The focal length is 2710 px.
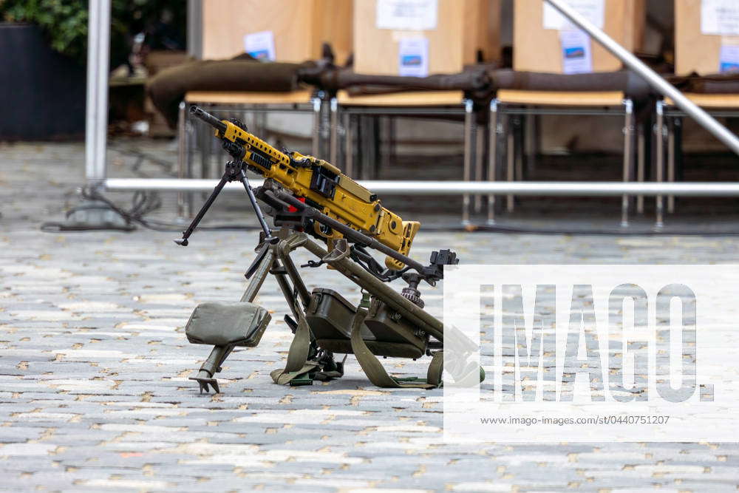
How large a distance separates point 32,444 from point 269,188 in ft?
5.12

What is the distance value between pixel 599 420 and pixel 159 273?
5.77 m

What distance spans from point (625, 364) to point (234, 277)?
3989 mm

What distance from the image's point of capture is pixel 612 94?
54.1 feet

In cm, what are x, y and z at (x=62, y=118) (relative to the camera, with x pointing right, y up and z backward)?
(-309, 129, -2727)

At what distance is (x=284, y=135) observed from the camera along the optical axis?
25219mm

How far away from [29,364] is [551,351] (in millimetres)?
1998

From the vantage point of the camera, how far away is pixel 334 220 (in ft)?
28.0

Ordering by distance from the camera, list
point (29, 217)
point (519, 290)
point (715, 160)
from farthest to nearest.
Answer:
point (715, 160) > point (29, 217) > point (519, 290)

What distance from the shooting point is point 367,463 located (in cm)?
696

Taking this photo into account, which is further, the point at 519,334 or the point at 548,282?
the point at 548,282

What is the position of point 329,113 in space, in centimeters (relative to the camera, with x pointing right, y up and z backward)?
(-28, 95, -1928)

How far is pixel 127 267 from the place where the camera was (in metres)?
13.9

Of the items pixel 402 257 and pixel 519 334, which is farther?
pixel 519 334

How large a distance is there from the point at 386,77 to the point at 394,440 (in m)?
9.29

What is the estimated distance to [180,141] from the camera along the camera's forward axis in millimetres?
17203

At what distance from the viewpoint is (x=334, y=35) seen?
19.0 m

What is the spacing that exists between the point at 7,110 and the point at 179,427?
19.3 m

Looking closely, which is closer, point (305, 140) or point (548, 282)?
point (548, 282)

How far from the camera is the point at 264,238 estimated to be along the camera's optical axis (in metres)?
8.60

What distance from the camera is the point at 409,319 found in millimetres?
8758

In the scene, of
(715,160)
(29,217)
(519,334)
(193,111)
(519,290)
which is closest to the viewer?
(193,111)

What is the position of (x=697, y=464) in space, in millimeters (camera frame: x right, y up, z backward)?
(851, -566, -7039)
